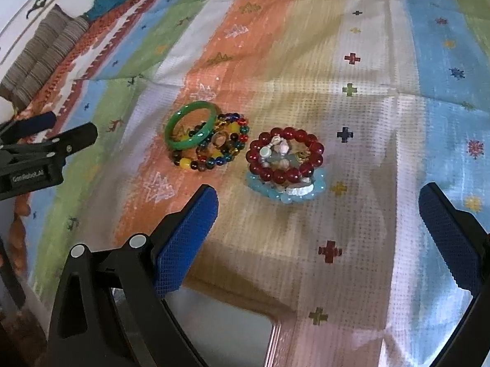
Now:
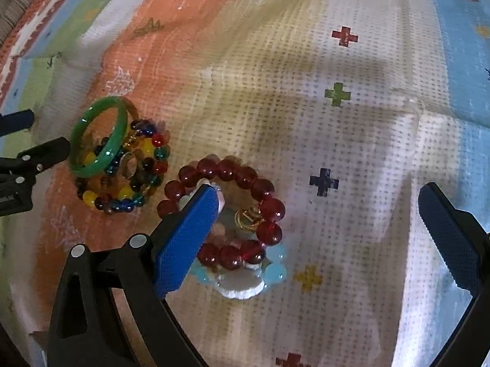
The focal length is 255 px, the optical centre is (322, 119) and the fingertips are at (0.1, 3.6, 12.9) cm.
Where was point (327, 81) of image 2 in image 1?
[343, 83]
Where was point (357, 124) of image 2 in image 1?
[361, 104]
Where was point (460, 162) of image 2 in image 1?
[425, 120]
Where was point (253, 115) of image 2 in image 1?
[302, 104]
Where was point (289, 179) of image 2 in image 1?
[325, 135]
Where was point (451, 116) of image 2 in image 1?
[418, 96]
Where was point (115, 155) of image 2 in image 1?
[207, 135]
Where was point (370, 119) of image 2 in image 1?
[368, 101]
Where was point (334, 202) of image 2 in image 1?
[351, 144]
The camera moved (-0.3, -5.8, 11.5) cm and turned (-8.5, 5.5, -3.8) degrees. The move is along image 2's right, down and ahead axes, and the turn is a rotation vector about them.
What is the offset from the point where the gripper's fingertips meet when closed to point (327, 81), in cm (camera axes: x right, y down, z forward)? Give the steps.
Match in image 1: (343, 83)
Lens distortion: small
Corrected for the turn = (343, 83) rotated by (8.5, -5.5, 3.8) degrees = (322, 44)
Shift in y = 44 - 81 = -37 px
Pixels from centre = 44 - 119 = -75 px
Depth = (focal length · move down - pixels from centre · move ahead) / shift = (255 · (-5.8) - (-75) · 11.5) / (-37) = (-1479 - (-862.5)) / (-37) = -616.5 / (-37) = 16.7 cm
Right of the camera = (x - centre x) · depth / focal length = (327 - 322) · 16.7 / 255 = 0.3 cm
Down from the camera = (y - centre y) · depth / focal length = (81 - 119) · 16.7 / 255 = -2.5 cm
From the fingertips = (right, down, depth) - fingertips = (0.3, -2.5, 16.7) - (0.1, 3.6, 12.9) = (0.2, -6.1, 3.8) cm
Would closing now pinch that exact spot? no
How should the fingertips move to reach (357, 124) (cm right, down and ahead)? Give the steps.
Match in image 1: (361, 104)
Lens distortion: small
Corrected for the turn = (361, 104) rotated by (8.5, -5.5, 3.8) degrees = (339, 68)
Shift in y = 68 - 124 = -56 px
Pixels from centre = 68 - 119 = -51 px
Depth = (focal length · move down - pixels from centre · move ahead) / shift = (255 · (-5.8) - (-51) · 11.5) / (-56) = (-1479 - (-586.5)) / (-56) = -892.5 / (-56) = 15.9 cm
Right of the camera = (x - centre x) · depth / focal length = (357 - 322) · 15.9 / 255 = 2.2 cm
Down from the camera = (y - centre y) · depth / focal length = (124 - 119) · 15.9 / 255 = 0.3 cm
From the fingertips = (right, down, depth) - fingertips = (2.2, 0.3, 15.9) - (0.1, 3.6, 12.9) = (2.1, -3.3, 3.0) cm
Would closing now pinch that exact spot? no
